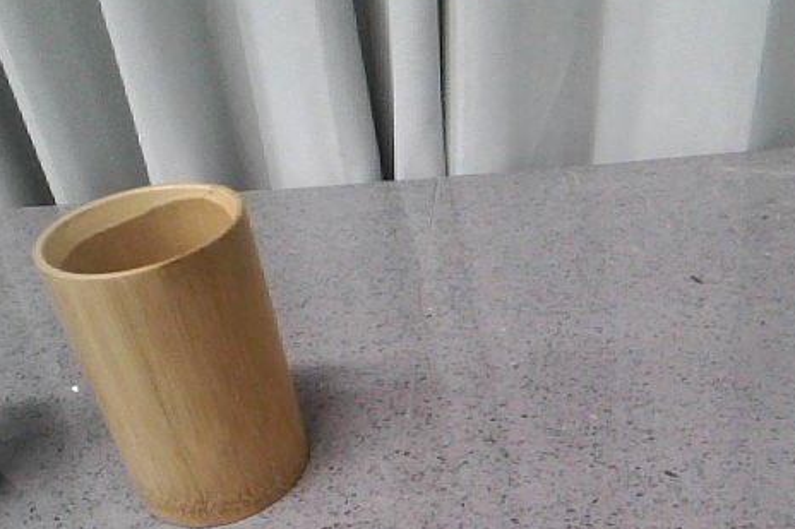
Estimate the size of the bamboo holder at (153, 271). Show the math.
Physical size: about 14.9 cm
Opposite edges: (122, 193), (261, 509)
Apparent size = sqrt((261 - 122)^2 + (509 - 193)^2) = 345 px
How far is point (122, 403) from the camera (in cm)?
33.4
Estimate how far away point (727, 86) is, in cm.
63.7
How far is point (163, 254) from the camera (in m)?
0.38
